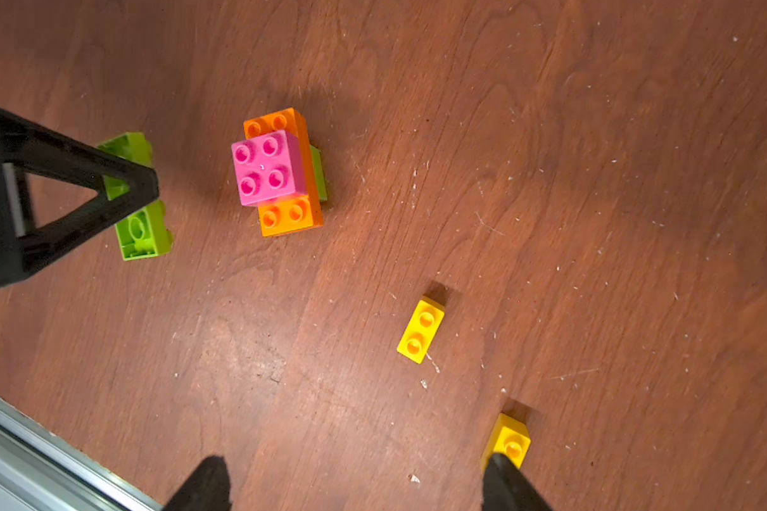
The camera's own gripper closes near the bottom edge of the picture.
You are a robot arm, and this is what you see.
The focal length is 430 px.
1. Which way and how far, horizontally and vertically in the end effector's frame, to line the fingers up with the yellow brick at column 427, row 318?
To line the gripper up with the yellow brick at column 427, row 318 in its own frame, it should move 37 mm to the right and 56 mm down.
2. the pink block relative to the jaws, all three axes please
Approximately 49 mm to the left, 24 mm up and 153 mm forward.
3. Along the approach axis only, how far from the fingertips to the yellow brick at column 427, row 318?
It's 133 mm.
